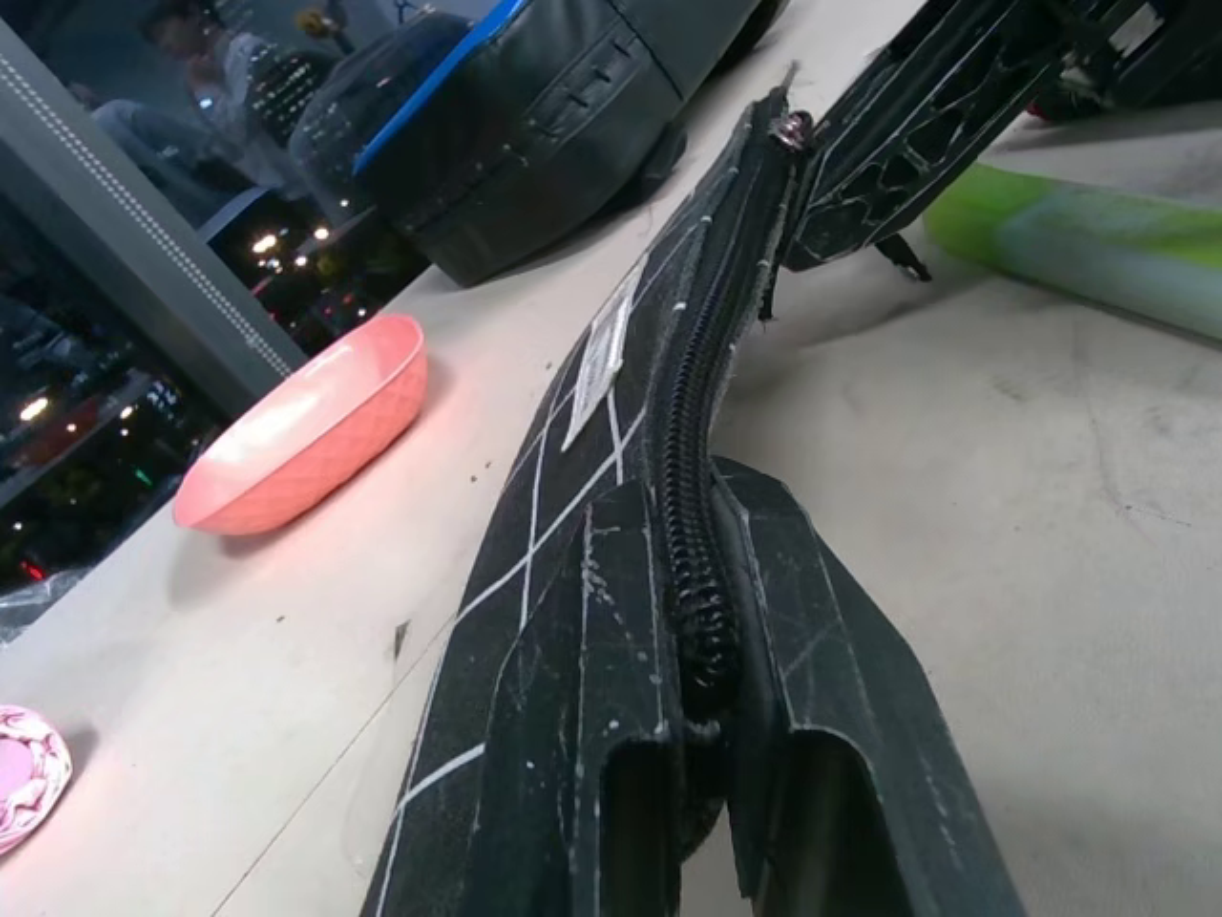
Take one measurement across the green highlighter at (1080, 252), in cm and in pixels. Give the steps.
True size ≈ 2.6 cm
Edges: (1068, 293), (1102, 187)
Size in the image = √((1102 - 1068)² + (293 - 187)²) = 111 px
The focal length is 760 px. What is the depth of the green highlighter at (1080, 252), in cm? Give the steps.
Depth = focal length × true size / size in the image = 760 × 2.6 / 111 = 17.8 cm
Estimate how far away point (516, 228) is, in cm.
45.5
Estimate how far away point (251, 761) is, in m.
0.22
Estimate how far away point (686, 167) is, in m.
0.45
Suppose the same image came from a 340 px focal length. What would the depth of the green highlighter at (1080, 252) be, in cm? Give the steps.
Depth = focal length × true size / size in the image = 340 × 2.6 / 111 = 8.0 cm
